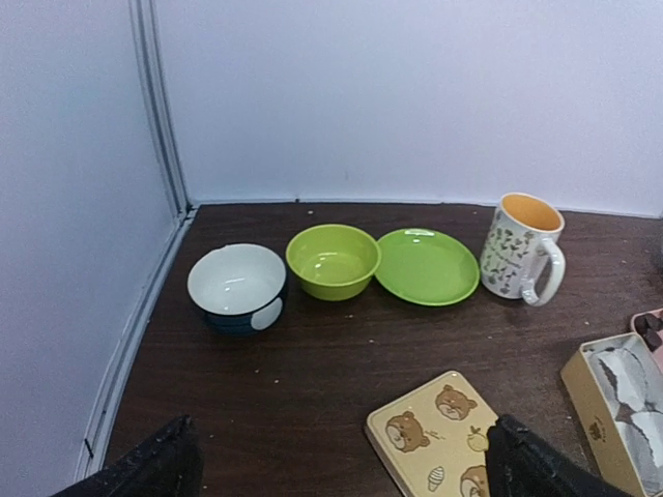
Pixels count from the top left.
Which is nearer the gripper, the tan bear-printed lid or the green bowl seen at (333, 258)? the tan bear-printed lid
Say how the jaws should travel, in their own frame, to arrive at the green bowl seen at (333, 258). left by 1.4 cm, then down by 10.4 cm, then forward by 36.2 cm
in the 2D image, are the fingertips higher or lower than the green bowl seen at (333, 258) lower
